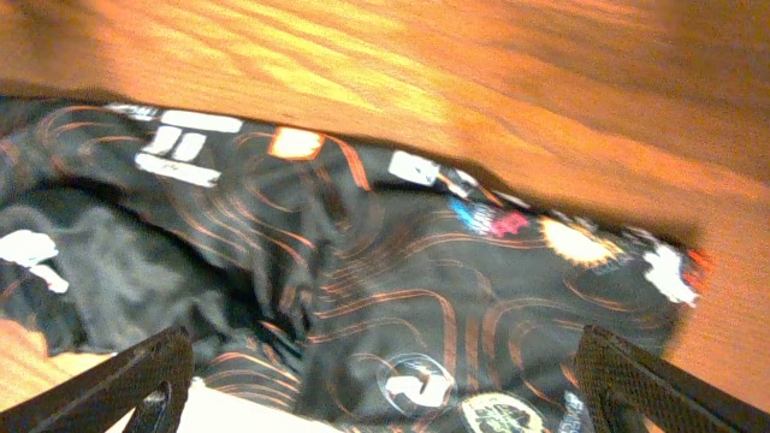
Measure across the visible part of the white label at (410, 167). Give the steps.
Actual span: about 2.9 cm
Edge pixels: (391, 161), (437, 176)
Apparent span = sqrt((437 - 391)^2 + (176 - 161)^2) = 48 px
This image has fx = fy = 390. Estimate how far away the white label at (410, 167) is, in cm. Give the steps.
Depth = focal length * actual span / apparent span = 390 * 2.9 / 48 = 23.6 cm
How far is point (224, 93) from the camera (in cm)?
25.7
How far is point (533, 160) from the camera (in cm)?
22.4
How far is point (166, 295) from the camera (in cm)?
23.6
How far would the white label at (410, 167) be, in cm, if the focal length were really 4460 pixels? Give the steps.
Depth = focal length * actual span / apparent span = 4460 * 2.9 / 48 = 269.5 cm
